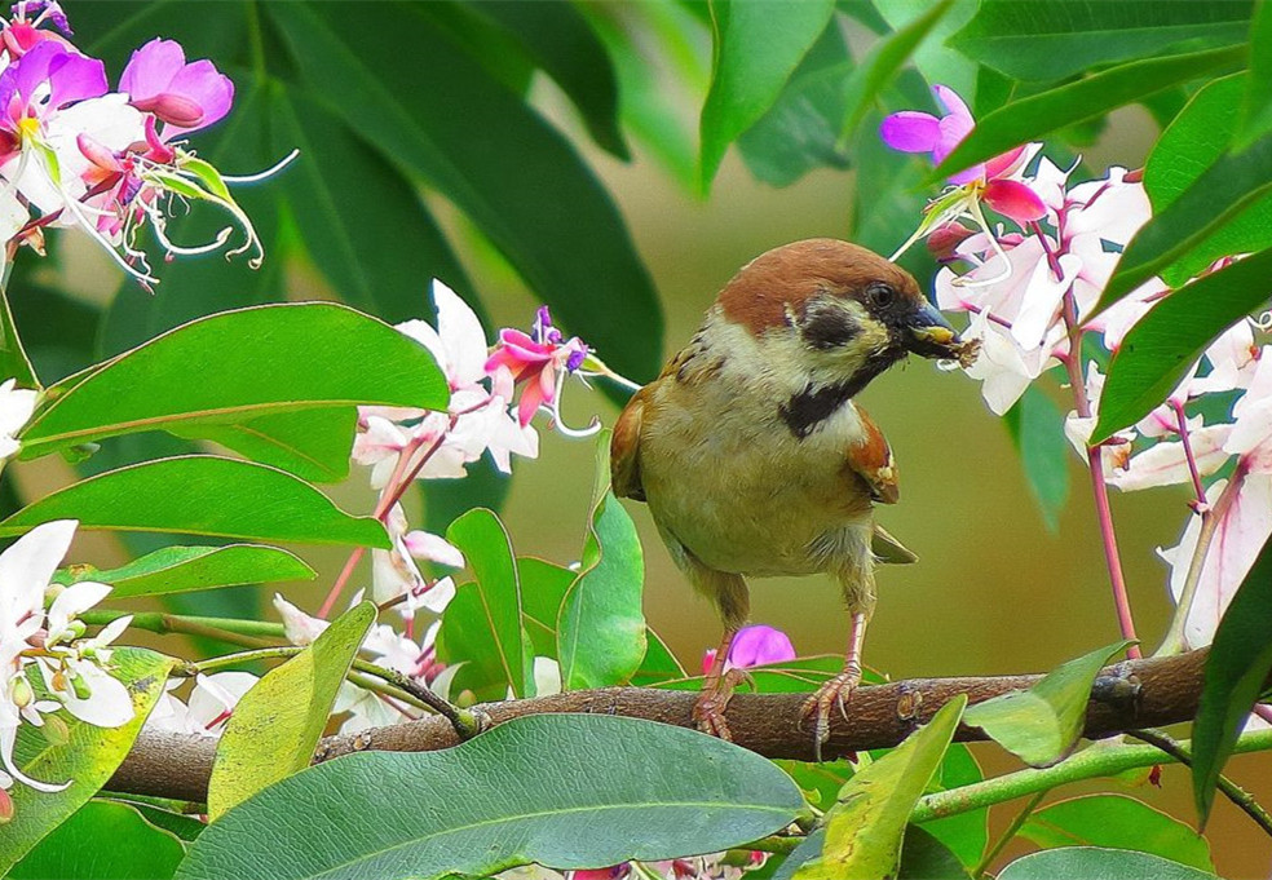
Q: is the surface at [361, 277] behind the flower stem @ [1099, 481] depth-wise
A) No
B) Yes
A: B
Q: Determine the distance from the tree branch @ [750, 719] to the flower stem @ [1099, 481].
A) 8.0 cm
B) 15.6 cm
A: A
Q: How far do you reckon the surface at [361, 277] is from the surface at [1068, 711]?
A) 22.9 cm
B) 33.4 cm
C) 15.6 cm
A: B
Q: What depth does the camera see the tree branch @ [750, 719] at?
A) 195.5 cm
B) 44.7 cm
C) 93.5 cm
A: B
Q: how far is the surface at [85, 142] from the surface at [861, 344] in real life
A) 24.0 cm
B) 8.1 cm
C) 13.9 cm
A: A
